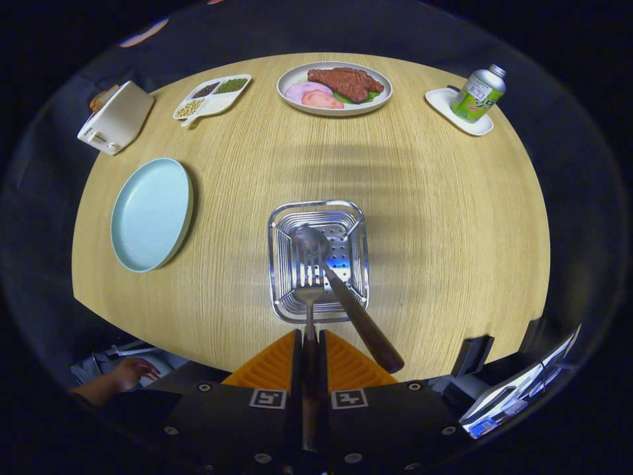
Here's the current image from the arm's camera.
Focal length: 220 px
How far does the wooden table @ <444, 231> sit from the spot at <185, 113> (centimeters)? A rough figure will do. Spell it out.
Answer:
fifty-three centimetres
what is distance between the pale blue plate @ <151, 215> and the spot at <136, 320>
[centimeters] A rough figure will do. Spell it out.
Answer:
twenty-four centimetres
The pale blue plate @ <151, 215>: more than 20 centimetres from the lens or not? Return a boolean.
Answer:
true
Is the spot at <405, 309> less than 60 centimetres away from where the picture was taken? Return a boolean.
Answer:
true
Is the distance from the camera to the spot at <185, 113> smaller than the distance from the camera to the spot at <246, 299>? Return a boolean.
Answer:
false
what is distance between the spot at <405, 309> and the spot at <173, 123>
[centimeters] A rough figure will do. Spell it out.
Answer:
fifty-nine centimetres
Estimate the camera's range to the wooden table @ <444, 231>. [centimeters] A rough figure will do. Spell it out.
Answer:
twenty-six centimetres
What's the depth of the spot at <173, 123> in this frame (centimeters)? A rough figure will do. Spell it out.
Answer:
thirty-three centimetres
